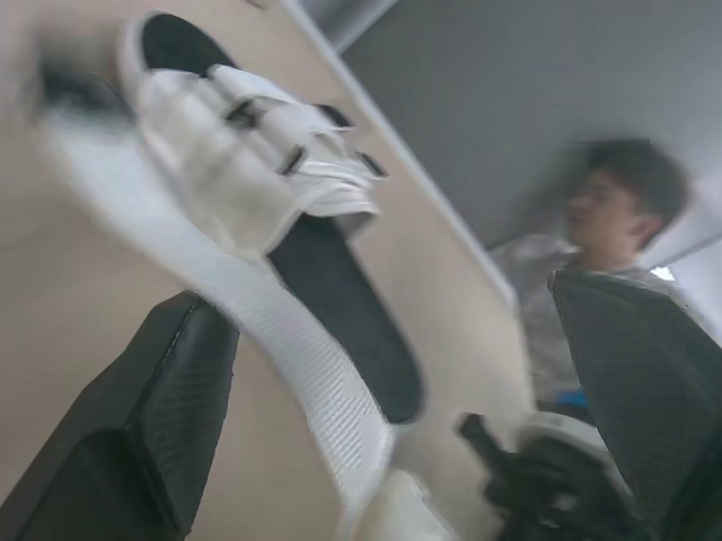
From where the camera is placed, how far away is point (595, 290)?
0.08 metres

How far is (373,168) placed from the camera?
10.21 inches

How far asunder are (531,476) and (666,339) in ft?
0.57

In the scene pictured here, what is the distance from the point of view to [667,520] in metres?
0.06

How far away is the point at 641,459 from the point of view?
6.8 centimetres

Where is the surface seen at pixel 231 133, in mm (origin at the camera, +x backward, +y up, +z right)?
(-208, 62, -62)

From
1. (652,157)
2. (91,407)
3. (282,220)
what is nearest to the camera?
(91,407)

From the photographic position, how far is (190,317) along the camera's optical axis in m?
0.07

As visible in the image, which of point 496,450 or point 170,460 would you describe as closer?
point 170,460

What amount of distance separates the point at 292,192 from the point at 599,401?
15.6cm

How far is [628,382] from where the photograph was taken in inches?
2.83

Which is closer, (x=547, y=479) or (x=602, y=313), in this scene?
(x=602, y=313)

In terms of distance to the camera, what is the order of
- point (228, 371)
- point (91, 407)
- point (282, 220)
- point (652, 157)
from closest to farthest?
point (91, 407) → point (228, 371) → point (282, 220) → point (652, 157)

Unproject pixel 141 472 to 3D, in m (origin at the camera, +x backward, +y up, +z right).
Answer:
(-0.060, -0.028, -0.030)

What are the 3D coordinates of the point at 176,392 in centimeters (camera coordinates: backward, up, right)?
(-6.6, -1.9, -2.8)

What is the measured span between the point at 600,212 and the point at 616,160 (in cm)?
10.5

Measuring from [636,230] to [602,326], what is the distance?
95.1 cm

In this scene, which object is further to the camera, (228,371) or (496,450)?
(496,450)

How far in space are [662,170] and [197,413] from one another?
1016 millimetres

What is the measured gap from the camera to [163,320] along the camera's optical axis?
7.4 cm

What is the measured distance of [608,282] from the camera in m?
0.08

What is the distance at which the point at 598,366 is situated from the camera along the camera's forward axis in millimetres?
80

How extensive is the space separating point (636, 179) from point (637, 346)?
0.95 metres
